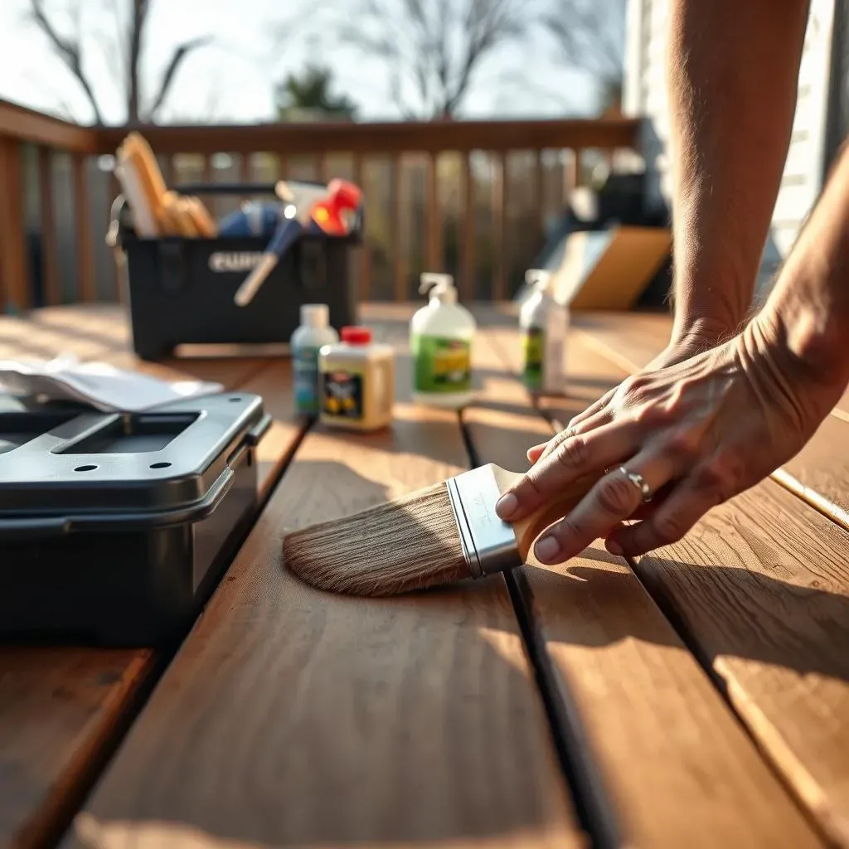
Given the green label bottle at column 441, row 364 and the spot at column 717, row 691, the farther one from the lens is the green label bottle at column 441, row 364.
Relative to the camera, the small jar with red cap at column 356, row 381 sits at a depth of 1.8 meters.
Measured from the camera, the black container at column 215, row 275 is 2.4 meters away.
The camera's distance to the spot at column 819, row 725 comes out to 1.1 meters.
